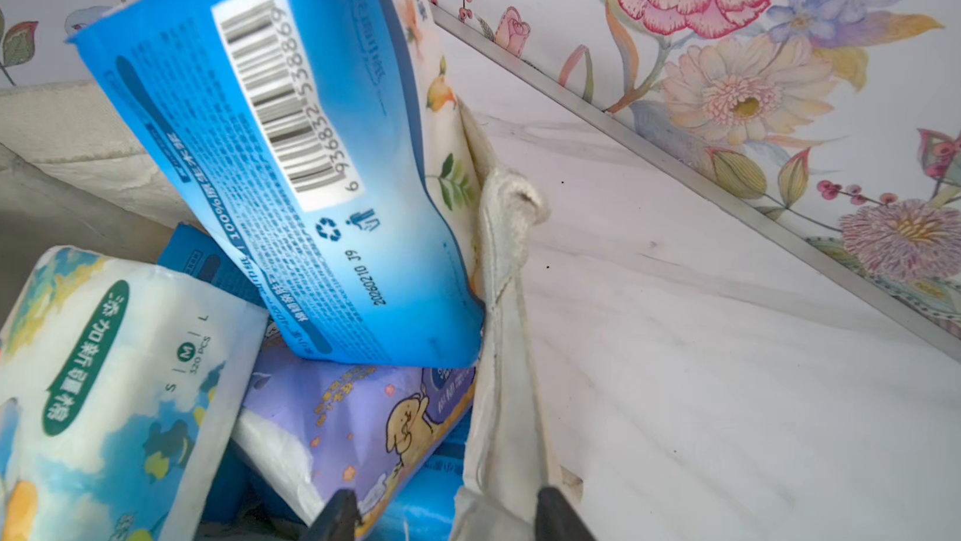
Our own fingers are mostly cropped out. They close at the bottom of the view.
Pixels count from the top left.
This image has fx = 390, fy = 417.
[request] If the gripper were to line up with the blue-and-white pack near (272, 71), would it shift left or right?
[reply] For the blue-and-white pack near (272, 71), it's left.
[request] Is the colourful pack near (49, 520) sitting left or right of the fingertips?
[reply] Left for the colourful pack near (49, 520).
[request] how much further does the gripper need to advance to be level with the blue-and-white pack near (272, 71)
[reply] About 3.8 centimetres.
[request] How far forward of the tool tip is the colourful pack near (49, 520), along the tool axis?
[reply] Around 0.8 centimetres forward.
